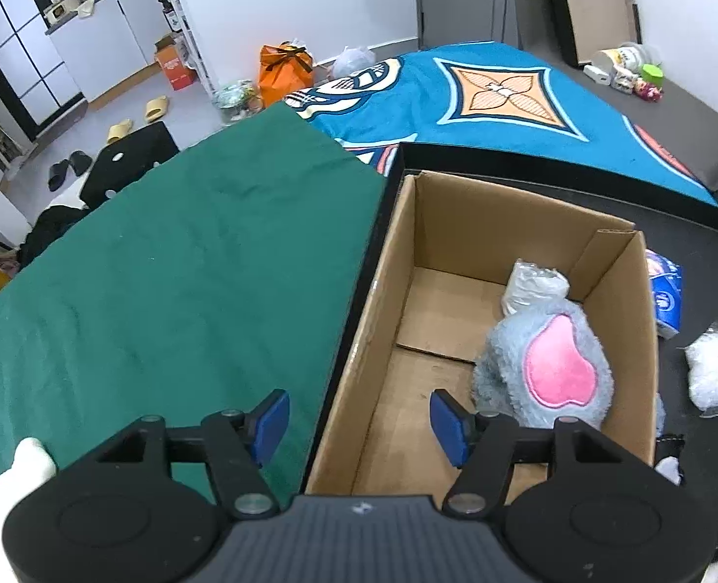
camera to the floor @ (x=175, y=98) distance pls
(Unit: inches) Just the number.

57.5

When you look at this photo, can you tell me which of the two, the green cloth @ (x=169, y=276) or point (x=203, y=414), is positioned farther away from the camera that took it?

green cloth @ (x=169, y=276)

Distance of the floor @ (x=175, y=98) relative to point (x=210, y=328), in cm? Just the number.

172.4

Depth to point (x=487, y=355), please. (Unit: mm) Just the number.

194

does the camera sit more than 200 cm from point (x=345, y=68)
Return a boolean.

false

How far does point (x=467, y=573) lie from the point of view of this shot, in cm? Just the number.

4.0

